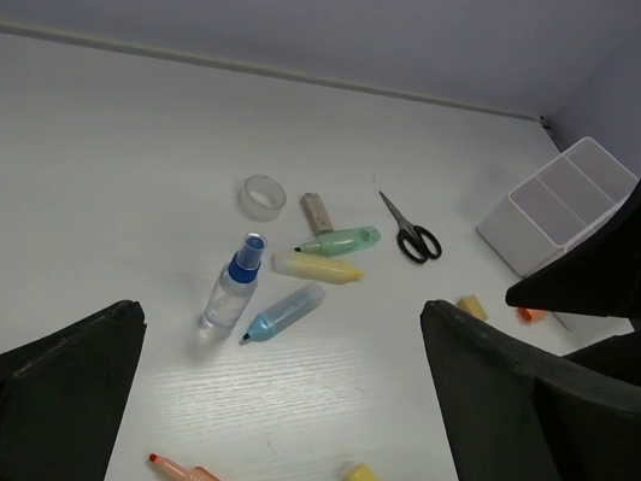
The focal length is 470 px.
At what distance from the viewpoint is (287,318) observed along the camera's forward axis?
1.476 feet

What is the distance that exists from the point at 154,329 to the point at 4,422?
0.339m

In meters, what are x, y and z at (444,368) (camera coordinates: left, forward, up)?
(-0.035, 0.135, -0.037)

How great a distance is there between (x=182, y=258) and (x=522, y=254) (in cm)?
43.1

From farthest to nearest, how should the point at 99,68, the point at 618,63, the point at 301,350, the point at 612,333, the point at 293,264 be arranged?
the point at 618,63
the point at 612,333
the point at 99,68
the point at 293,264
the point at 301,350

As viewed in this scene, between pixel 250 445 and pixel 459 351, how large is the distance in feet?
1.006

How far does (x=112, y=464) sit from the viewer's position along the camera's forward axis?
1.083 ft

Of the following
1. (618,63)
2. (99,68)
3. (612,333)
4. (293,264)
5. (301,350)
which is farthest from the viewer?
(618,63)

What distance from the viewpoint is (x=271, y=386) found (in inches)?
16.26

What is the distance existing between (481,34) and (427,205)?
13.00 inches

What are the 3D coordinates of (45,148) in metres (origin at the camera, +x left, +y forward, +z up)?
(0.280, 0.467, 0.093)

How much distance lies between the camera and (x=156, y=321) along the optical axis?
0.407 m

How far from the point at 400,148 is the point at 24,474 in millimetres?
671

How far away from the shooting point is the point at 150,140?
0.528 m

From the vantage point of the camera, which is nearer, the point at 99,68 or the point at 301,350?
the point at 301,350

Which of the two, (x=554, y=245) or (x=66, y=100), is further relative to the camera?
(x=554, y=245)

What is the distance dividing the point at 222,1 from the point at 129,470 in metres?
0.567

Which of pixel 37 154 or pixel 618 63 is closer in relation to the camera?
pixel 37 154

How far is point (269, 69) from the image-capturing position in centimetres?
70.8

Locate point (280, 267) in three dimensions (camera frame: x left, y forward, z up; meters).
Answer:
(0.042, 0.488, -0.028)

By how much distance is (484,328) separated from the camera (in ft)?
0.376

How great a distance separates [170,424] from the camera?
0.362 m

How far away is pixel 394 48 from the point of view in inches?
29.83
